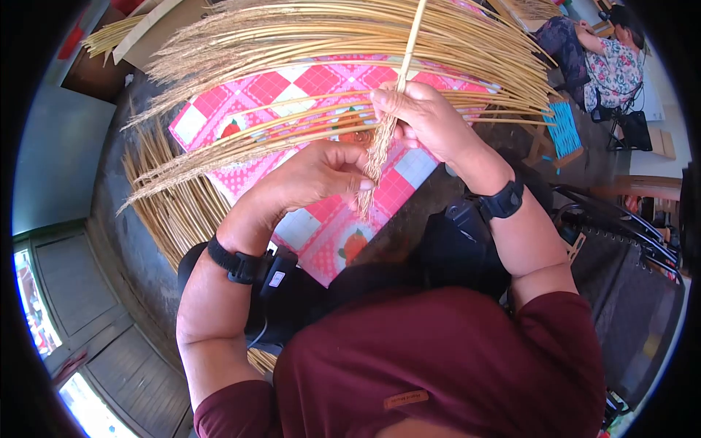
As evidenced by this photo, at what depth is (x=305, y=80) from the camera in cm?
33.4

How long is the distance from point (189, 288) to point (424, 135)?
30.4cm

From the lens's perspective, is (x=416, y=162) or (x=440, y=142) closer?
(x=440, y=142)

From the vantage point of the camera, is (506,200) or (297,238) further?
(297,238)

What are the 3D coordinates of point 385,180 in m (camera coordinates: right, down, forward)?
(0.049, -0.063, 0.367)

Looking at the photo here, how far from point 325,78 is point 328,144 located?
0.211 meters

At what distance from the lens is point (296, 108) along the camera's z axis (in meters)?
0.338

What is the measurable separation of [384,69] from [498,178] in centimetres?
29.9

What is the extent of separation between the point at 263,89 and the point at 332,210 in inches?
9.95

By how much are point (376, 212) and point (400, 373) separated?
253 mm

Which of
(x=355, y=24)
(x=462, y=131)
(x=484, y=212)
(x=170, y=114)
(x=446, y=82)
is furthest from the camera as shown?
(x=170, y=114)

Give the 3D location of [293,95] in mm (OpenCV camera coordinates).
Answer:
(-108, -213, 335)

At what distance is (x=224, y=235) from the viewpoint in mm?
209

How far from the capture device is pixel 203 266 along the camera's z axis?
0.671 ft

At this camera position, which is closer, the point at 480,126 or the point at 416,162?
the point at 416,162

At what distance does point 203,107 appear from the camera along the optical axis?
0.313m

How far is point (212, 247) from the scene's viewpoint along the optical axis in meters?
0.208

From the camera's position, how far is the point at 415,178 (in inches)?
14.67

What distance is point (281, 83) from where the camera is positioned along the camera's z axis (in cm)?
32.9

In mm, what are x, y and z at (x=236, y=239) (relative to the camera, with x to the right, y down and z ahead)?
(-125, 22, 210)

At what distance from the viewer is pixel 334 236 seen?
1.206ft

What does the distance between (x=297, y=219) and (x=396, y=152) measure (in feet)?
0.653

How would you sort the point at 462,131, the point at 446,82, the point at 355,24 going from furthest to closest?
the point at 446,82
the point at 355,24
the point at 462,131
